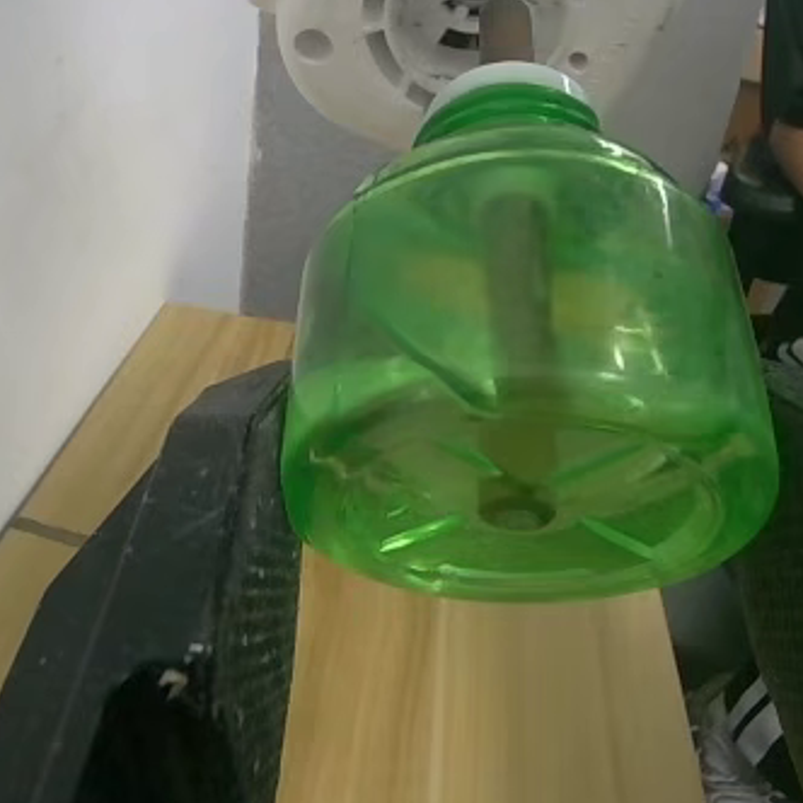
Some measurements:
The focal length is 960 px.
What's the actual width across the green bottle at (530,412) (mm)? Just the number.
38
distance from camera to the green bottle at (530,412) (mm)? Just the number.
71
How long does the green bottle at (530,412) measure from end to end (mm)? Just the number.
55
